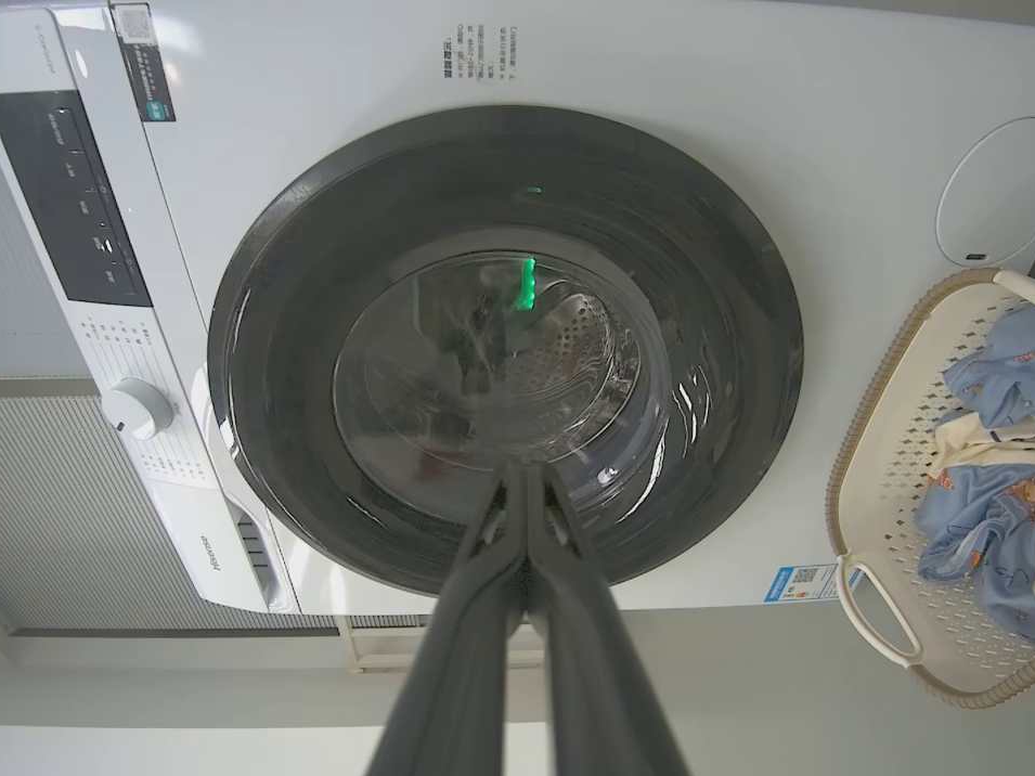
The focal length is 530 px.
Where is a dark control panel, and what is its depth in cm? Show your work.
Pixel: (62, 195)
Opposite edges: (30, 92), (113, 304)
Span in pixels = √((113 − 30)² + (304 − 92)²) = 228 px
True span ≈ 14.6 cm
Depth = focal length × true span ÷ span in pixels = 530 × 14.6 ÷ 228 = 33.9 cm
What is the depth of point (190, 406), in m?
0.459
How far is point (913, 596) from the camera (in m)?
0.431
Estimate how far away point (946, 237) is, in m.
0.401
